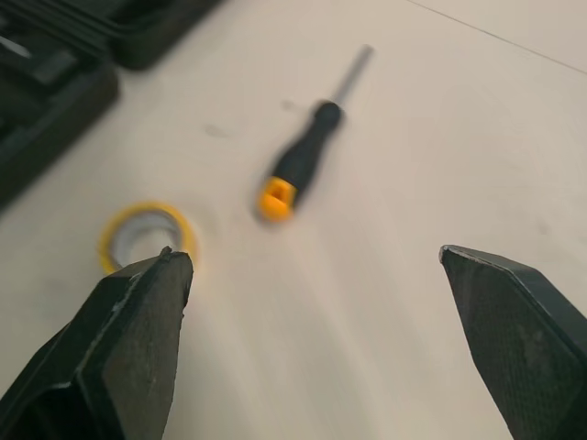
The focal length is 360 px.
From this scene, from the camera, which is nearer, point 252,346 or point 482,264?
point 482,264

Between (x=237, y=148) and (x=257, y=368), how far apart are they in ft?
0.416

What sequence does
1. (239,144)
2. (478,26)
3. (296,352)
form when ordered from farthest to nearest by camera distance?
1. (478,26)
2. (239,144)
3. (296,352)

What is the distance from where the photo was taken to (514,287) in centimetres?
6.9

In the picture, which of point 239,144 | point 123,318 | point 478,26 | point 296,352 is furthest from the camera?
point 478,26

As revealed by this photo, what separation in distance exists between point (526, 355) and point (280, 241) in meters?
0.145

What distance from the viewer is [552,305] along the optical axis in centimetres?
6.2

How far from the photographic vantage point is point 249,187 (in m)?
0.212

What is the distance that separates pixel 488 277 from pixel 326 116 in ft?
0.544

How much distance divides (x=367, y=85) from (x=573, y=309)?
0.717ft

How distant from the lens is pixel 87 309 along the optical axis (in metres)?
0.062

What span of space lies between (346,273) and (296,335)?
4.2 centimetres

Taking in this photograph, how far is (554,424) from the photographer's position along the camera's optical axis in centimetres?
5.9

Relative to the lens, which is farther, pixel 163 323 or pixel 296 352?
pixel 296 352

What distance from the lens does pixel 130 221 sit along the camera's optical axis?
7.66 inches

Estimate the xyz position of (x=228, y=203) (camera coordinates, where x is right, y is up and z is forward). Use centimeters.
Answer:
(-3.7, 1.0, 20.7)

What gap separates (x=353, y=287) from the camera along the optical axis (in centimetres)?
19.1

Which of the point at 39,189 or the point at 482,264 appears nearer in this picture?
the point at 482,264

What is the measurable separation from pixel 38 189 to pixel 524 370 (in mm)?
240

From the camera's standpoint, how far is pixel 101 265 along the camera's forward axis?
0.619 ft

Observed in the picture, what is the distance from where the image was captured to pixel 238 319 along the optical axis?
0.183 m

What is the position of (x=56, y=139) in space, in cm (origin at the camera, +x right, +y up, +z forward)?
(-13.6, 4.7, 20.4)

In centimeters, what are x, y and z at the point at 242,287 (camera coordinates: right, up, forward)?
(-2.7, -3.4, 19.0)
